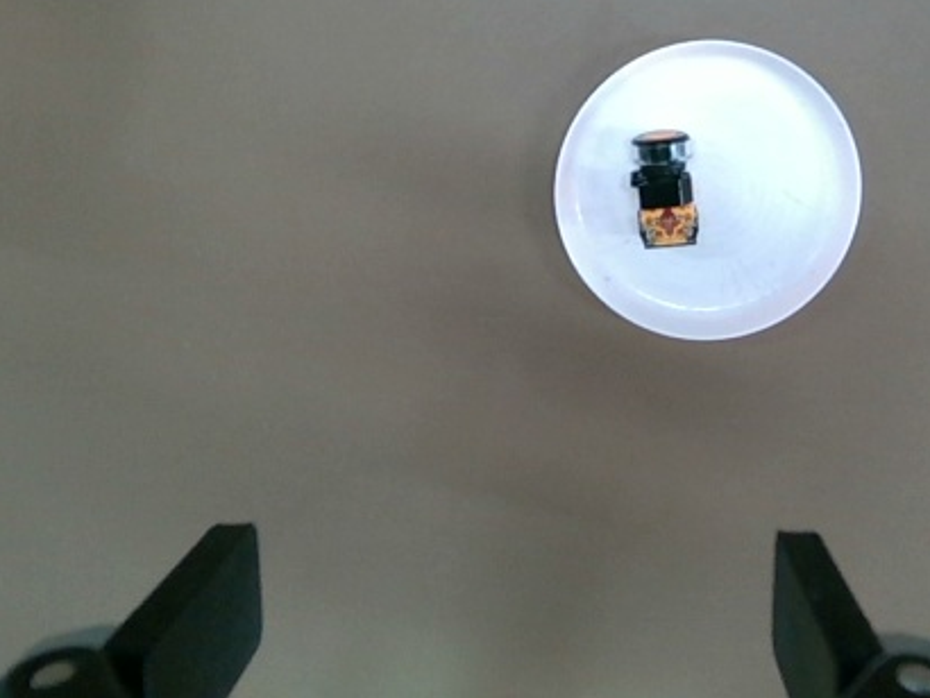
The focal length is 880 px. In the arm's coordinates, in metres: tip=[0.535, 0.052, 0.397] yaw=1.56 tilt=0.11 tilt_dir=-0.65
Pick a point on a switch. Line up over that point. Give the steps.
Switch: at (663, 191)
Going straight down, the gripper lands at: (601, 200)
Error right in the image ≈ 0.038 m
Error up in the image ≈ 0.009 m
Image right, in the arm's axes = (cos(yaw), sin(yaw)) = (cos(1.56), sin(1.56)) = (0.011, 1.000)
Image up, in the arm's axes = (-sin(yaw), cos(yaw)) = (-1.000, 0.011)
Move = error right × image right + error up × image up = 0.038 × (0.011, 1.000) + 0.009 × (-1.000, 0.011) = (-0.009, 0.038) m
Goal = tip + move = (0.535, 0.052) + (-0.009, 0.038) = (0.526, 0.090) m
Distance to move = √((-0.009)² + 0.038²) = 0.039 m
Lined up already (within 0.02 m)? 0.039 ≥ 0.02, so no
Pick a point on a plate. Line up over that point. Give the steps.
Plate: at (783, 196)
Going straight down, the gripper lands at: (601, 200)
Error right in the image ≈ 0.113 m
Error up in the image ≈ 0.003 m
Image right, in the arm's axes = (cos(yaw), sin(yaw)) = (cos(1.56), sin(1.56)) = (0.011, 1.000)
Image up, in the arm's axes = (-sin(yaw), cos(yaw)) = (-1.000, 0.011)
Move = error right × image right + error up × image up = 0.113 × (0.011, 1.000) + 0.003 × (-1.000, 0.011) = (-0.002, 0.113) m
Goal = tip + move = (0.535, 0.052) + (-0.002, 0.113) = (0.533, 0.165) m
Distance to move = √((-0.002)² + 0.113²) = 0.113 m
Lined up already (within 0.02 m)? 0.113 ≥ 0.02, so no
